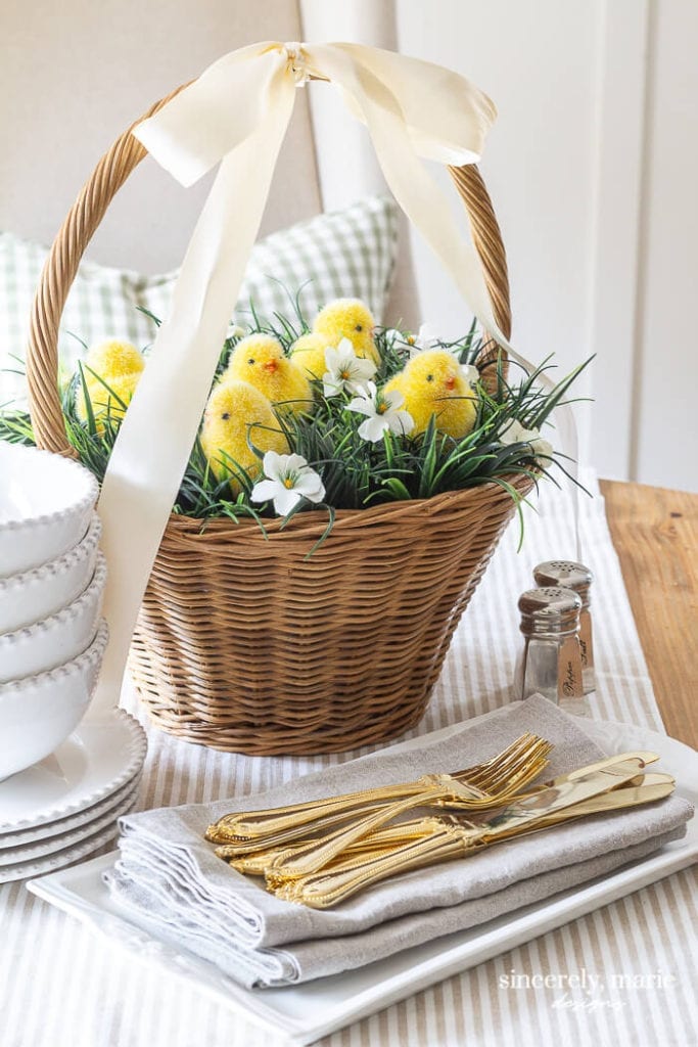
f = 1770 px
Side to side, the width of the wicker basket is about 25.5 centimeters.
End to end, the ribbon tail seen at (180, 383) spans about 39.2 centimeters.
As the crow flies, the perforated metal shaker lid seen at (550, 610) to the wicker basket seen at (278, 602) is 17.8 centimeters.
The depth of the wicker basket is 101.1 centimeters.
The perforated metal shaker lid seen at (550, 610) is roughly 3.7 centimeters across.
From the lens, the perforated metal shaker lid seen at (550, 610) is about 108.2 centimeters away.
